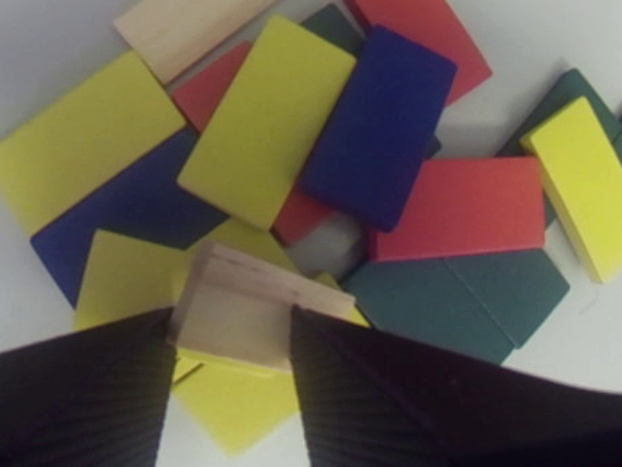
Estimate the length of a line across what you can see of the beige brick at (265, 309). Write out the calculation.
True size ≈ 2.2 cm
Edge pixels: (245, 364), (281, 268)
Size in the image = √((281 - 245)² + (364 - 268)²) = 103 px
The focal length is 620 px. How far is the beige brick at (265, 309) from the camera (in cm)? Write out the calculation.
Distance from the camera = focal length · true size / size in the image = 620 · 2.2 / 103 = 13.2 cm
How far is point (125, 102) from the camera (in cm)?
13.1
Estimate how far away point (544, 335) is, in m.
0.138
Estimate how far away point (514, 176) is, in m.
0.130
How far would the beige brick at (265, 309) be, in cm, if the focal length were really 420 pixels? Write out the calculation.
Distance from the camera = focal length · true size / size in the image = 420 · 2.2 / 103 = 9.0 cm
